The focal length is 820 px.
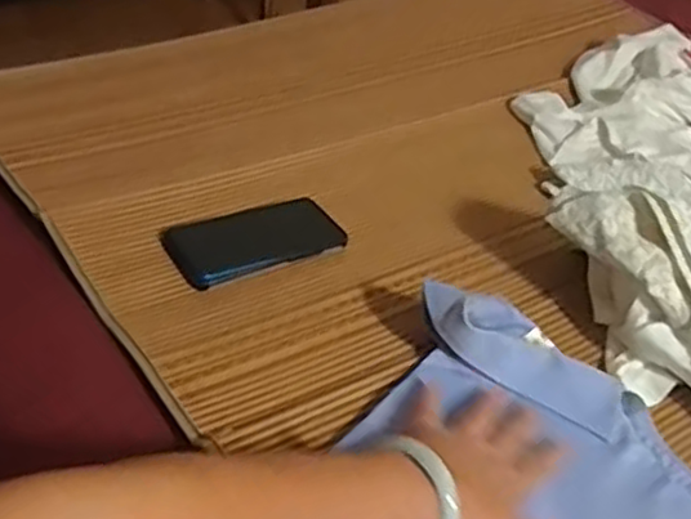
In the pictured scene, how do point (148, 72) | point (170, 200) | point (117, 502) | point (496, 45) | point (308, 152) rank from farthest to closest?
point (496, 45) > point (148, 72) > point (308, 152) > point (170, 200) > point (117, 502)

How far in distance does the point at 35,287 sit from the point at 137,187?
0.14 metres

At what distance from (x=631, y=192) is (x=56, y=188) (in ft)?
1.70

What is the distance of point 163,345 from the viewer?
25.32 inches

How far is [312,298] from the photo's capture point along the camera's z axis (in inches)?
28.08

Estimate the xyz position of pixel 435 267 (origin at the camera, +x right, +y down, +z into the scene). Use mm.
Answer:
(81, 7, 782)

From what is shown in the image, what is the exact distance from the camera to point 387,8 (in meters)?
1.22

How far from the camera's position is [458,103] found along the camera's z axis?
1049 mm

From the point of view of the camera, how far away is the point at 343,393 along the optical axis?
2.102ft

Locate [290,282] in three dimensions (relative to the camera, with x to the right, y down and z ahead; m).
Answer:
(-0.050, 0.020, 0.726)

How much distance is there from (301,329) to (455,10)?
0.72 metres

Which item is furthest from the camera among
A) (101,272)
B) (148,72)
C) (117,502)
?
(148,72)

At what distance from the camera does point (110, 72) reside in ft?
3.17

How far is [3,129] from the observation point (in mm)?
852

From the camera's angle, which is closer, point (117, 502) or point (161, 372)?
point (117, 502)

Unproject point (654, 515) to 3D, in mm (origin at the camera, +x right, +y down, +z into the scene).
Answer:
(208, 175, 593)

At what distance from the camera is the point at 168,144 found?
0.87 metres

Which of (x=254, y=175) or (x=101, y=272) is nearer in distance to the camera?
(x=101, y=272)

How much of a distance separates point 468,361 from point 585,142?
43.1 centimetres

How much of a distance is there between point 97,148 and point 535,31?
70.6 cm

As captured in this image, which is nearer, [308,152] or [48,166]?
[48,166]

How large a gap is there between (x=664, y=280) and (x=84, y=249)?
0.48 metres

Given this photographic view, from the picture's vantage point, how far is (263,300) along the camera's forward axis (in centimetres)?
70.0
